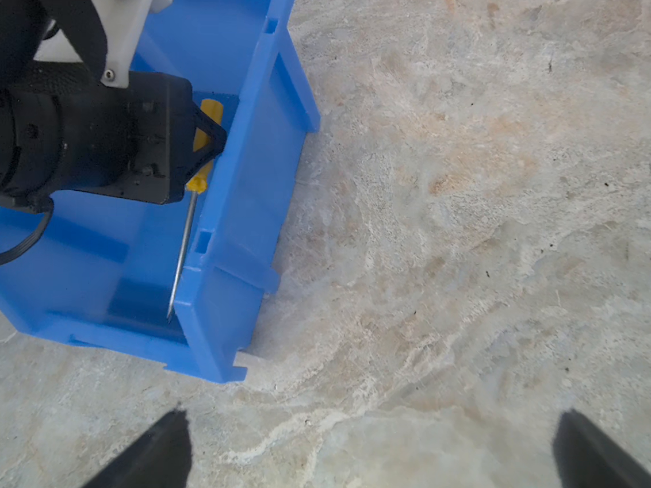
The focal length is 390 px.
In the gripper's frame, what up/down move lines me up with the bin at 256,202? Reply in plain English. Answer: It's 1.1in down.
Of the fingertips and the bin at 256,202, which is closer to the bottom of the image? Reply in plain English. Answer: The fingertips are nearer the bottom of the image than the bin at 256,202.
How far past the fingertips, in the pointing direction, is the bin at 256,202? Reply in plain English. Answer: Around 7.1in forward.
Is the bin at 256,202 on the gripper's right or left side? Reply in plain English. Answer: Left, as far as I can tell.
